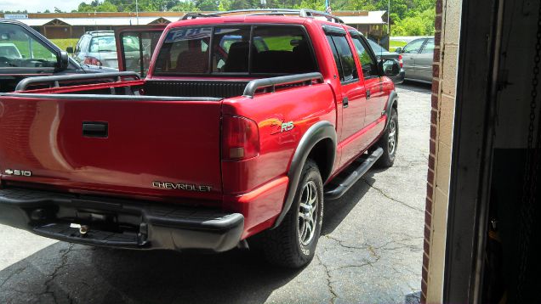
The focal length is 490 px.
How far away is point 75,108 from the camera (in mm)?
3031

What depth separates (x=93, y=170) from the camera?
3.08m

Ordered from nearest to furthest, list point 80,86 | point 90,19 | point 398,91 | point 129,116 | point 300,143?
point 129,116
point 300,143
point 80,86
point 398,91
point 90,19

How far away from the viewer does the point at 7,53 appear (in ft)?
26.1

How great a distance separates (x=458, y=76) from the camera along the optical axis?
7.08ft

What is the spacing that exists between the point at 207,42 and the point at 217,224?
2688mm

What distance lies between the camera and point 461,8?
6.92 feet

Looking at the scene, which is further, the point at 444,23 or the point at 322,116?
the point at 322,116

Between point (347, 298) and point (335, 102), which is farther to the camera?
point (335, 102)

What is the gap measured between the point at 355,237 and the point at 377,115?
1.93m

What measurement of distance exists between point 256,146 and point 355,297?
4.23 feet

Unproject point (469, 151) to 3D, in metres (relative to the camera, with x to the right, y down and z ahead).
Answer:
(0.89, 0.00, 2.17)

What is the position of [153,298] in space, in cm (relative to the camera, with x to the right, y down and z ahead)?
(-80, 100, 333)

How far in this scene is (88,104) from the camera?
2992 millimetres

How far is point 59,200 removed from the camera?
10.3 feet

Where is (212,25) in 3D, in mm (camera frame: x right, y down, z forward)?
(-578, -1262, 4825)

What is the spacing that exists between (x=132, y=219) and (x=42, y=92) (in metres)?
1.54

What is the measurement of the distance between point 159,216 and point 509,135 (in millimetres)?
1893

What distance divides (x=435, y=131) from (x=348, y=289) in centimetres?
143

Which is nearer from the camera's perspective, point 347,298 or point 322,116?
point 347,298

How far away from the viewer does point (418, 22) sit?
72.7m

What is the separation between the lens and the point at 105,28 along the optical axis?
155 ft

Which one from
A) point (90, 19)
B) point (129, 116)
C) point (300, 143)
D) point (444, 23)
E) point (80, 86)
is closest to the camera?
point (444, 23)
